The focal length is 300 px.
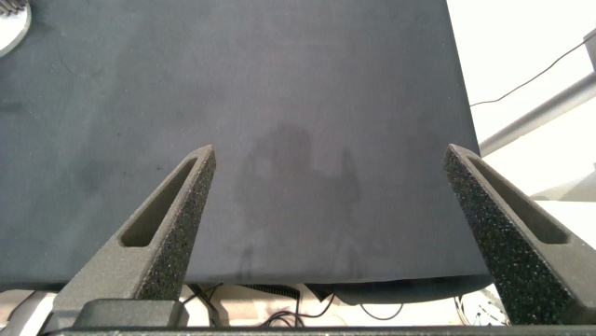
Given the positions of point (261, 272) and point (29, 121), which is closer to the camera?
point (261, 272)

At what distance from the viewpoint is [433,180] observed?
0.340 m

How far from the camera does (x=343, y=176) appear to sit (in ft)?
1.087

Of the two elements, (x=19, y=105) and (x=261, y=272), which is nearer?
(x=261, y=272)

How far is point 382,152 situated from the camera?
34.5 centimetres

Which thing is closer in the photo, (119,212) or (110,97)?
(119,212)

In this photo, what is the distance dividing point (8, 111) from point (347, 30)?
396mm

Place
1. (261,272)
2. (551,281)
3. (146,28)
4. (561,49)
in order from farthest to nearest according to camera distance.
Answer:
1. (561,49)
2. (146,28)
3. (261,272)
4. (551,281)

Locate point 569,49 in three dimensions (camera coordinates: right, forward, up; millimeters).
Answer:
(589, 663, 261)

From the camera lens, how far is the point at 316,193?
0.322 metres

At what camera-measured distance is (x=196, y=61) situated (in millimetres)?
360

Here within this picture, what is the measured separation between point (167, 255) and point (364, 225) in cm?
26.0

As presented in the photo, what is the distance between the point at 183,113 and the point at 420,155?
0.273m

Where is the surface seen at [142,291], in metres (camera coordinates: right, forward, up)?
(-0.036, 0.068, -0.028)

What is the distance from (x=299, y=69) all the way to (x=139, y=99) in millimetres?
187

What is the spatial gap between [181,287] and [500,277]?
0.315 ft

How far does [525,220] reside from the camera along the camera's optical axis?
88 mm

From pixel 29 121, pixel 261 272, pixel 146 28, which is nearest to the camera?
pixel 261 272

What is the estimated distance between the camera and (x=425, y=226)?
323 millimetres

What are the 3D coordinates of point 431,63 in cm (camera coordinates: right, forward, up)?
(16.9, 39.2, 13.7)

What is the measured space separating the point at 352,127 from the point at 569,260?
28.8 centimetres

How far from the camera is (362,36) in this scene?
0.395m

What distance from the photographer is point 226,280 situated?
0.287 metres
